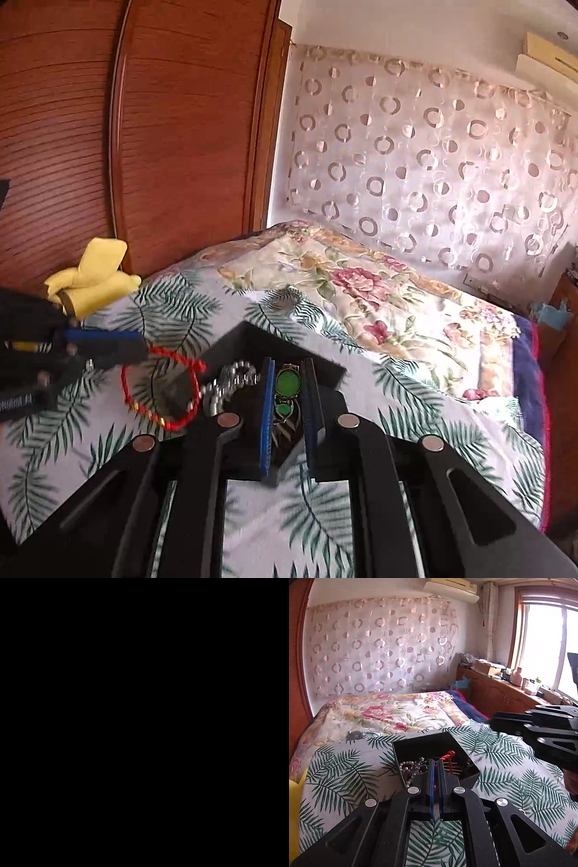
What is the depth value of the round table at pixel (x=347, y=774)? Report lengths in m. Number only.
0.24
Checking: how far is the black open box at pixel (x=427, y=744) from my camera right now? Report lengths in m. Number only.
0.29
Which is closer to where the photo was taken from, pixel (x=368, y=671) or the floral quilt at pixel (x=391, y=711)?
floral quilt at pixel (x=391, y=711)
